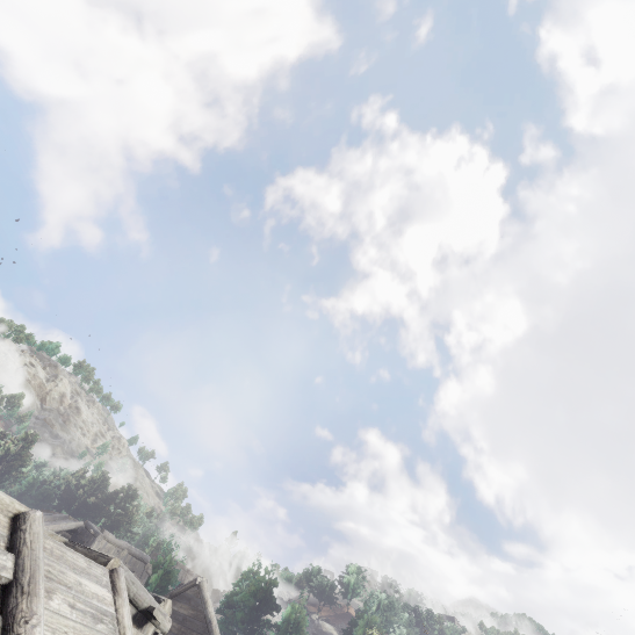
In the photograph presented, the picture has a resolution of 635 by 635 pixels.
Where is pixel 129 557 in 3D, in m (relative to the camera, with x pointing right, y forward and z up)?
(-12.81, 25.76, -16.46)

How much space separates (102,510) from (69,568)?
79196 millimetres

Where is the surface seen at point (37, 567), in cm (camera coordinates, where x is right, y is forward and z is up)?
(-467, 634, -419)

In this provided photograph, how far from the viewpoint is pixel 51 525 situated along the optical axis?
2434 cm

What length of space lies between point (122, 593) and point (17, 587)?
9.40 ft

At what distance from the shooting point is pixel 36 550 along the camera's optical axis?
6634mm

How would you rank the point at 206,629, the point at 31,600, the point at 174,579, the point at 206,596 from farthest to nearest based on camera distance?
the point at 174,579 > the point at 206,596 > the point at 206,629 > the point at 31,600

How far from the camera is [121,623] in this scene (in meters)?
7.47

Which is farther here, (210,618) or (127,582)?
(210,618)

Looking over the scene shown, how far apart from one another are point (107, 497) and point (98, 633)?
3150 inches

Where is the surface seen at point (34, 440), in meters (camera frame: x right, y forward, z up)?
(-42.97, 57.54, -18.77)

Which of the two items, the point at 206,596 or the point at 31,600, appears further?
the point at 206,596

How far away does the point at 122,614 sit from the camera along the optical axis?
7.66 metres

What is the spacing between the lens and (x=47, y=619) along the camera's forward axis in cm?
616

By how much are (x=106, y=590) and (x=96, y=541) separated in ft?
68.5

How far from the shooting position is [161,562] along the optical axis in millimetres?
31418

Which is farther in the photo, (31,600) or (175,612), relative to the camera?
(175,612)

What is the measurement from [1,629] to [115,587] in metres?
3.22

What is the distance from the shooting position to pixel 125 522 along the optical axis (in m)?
72.2

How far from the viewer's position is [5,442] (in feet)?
181

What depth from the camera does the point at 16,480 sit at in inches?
2248

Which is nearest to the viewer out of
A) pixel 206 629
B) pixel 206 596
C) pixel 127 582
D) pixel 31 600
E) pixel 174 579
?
pixel 31 600

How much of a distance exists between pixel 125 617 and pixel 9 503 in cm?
325
